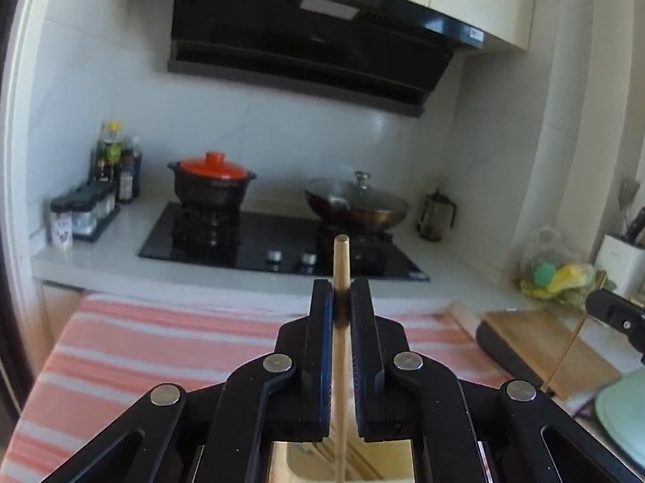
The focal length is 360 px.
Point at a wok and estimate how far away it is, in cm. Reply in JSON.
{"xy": [351, 207], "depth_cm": 93.3}
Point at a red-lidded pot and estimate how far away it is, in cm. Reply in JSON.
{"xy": [207, 181], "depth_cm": 87.5}
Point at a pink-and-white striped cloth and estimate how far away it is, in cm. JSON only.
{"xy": [115, 348], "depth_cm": 50.2}
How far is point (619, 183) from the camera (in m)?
0.856
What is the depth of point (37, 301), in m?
0.587
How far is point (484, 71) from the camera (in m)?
1.199
